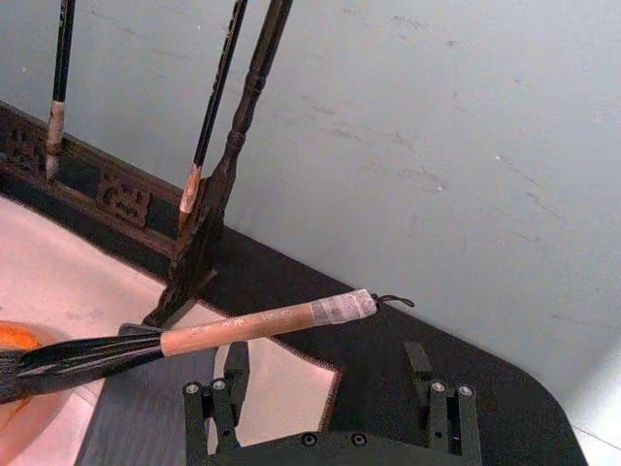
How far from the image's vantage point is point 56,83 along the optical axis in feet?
0.899

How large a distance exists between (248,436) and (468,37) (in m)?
0.386

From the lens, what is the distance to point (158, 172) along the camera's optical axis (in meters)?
0.501

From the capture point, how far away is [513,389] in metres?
0.404

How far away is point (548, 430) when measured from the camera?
1.204ft

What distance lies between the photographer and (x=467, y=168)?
396 millimetres

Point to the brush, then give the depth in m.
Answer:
(244, 329), 0.207 m

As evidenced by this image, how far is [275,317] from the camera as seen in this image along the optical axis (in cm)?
20.8

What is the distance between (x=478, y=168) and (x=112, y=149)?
17.98 inches

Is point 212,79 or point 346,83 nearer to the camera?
point 346,83

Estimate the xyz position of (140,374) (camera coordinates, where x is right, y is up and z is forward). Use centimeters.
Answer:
(-9.4, -7.8, 21.1)

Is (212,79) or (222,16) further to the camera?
(212,79)

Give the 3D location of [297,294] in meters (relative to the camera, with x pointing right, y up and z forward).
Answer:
(-0.012, -0.067, 0.418)

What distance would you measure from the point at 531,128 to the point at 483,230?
0.112m

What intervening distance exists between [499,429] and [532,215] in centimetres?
21.2

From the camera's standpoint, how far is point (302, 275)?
0.454 meters

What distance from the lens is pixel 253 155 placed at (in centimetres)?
45.7

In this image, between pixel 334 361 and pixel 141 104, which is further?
pixel 141 104
